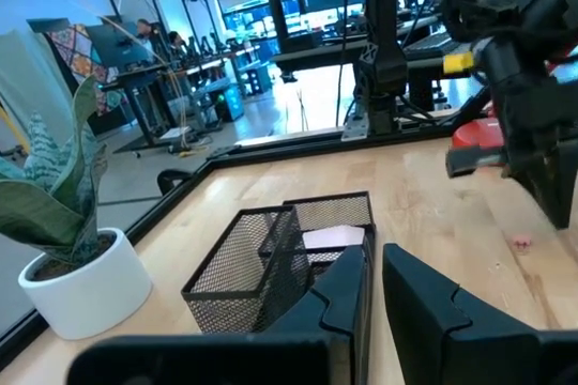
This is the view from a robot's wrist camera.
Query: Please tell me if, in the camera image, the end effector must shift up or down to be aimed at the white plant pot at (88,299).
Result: down
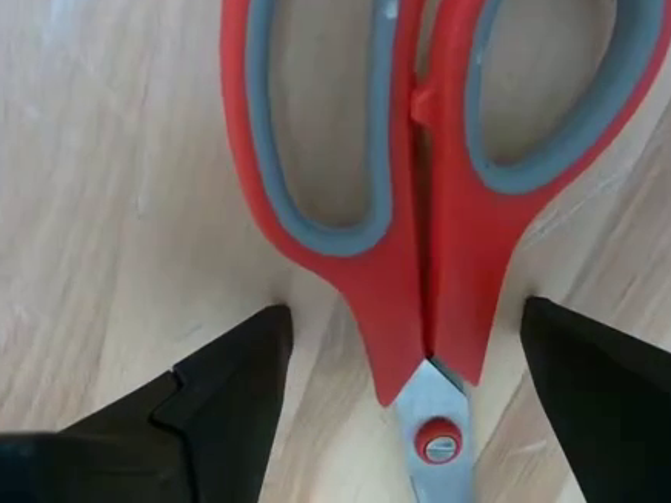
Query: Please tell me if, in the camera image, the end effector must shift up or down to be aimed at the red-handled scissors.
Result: up
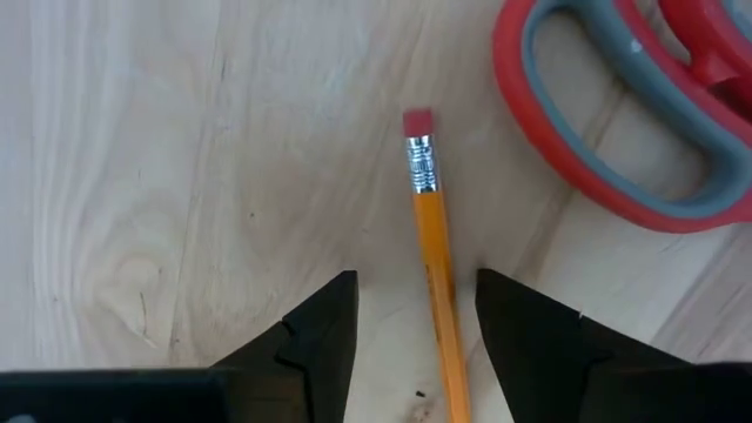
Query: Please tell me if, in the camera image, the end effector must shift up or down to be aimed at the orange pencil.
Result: up
